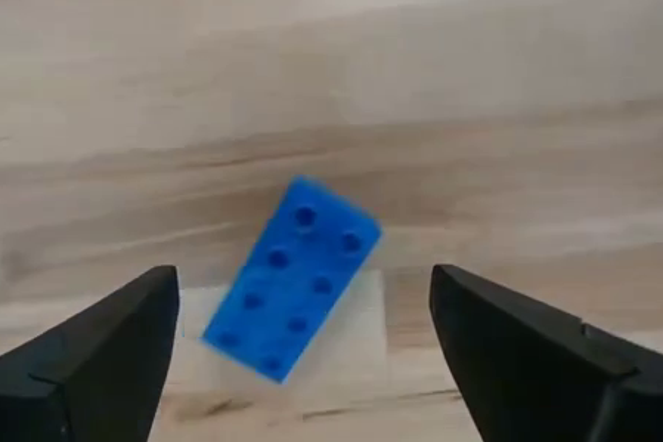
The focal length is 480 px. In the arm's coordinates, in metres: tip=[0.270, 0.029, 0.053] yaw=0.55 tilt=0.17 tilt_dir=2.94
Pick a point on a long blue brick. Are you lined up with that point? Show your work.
Long blue brick: at (291, 278)
Going straight down, the gripper lands at: (317, 219)
Gap right in the picture ≈ -0.008 m
Gap up in the picture ≈ -0.019 m
Picture right, in the arm's axes = (cos(yaw), sin(yaw)) = (cos(0.55), sin(0.55)) = (0.853, 0.523)
Picture up, in the arm's axes = (-sin(yaw), cos(yaw)) = (-0.523, 0.853)
Move = gap right * picture right + gap up * picture up = -0.008 * (0.853, 0.523) + (-0.019) * (-0.523, 0.853) = (0.003, -0.020) m
Target = tip + move = (0.270, 0.029) + (0.003, -0.020) = (0.273, 0.009) m
Length of the move = sqrt(0.003^2 + (-0.020)^2) = 0.02022 m
Lined up (within 0.02 m)? 0.02022 >= 0.02, so no
